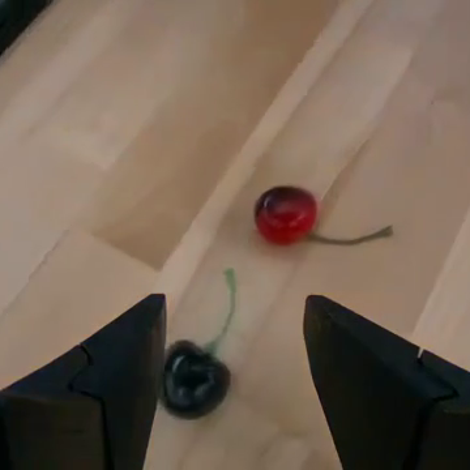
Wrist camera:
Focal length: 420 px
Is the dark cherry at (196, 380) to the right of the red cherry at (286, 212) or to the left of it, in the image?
Left
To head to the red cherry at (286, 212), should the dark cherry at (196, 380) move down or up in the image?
Up
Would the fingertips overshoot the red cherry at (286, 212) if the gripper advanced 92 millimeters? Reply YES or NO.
YES
